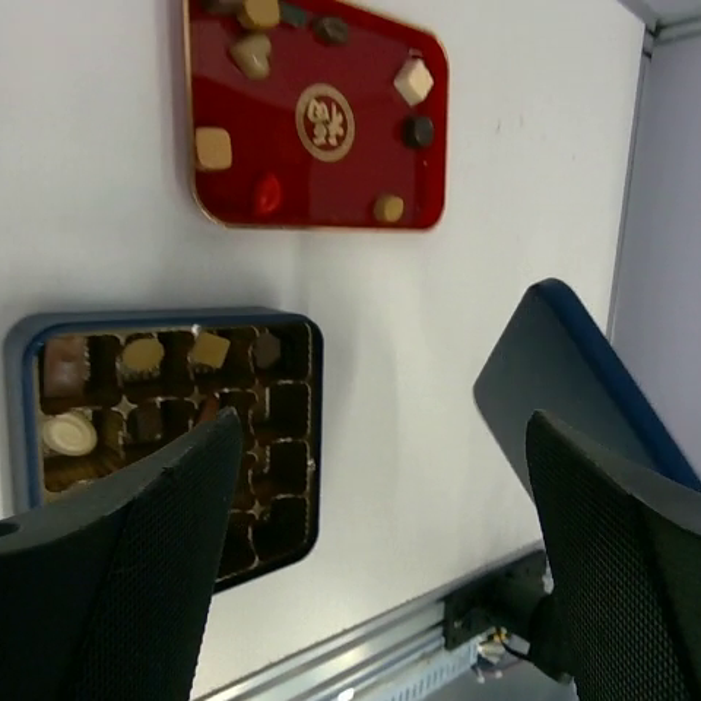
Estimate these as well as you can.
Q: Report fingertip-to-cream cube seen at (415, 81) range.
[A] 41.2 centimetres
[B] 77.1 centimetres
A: A
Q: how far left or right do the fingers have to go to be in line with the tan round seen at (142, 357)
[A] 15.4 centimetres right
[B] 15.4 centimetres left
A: B
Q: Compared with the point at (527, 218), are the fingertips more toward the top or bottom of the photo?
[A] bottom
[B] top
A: A
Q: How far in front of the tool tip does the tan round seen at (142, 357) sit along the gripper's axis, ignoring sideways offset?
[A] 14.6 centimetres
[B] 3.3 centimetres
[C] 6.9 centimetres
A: A
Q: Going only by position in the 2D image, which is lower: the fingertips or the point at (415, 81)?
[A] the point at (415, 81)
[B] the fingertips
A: B
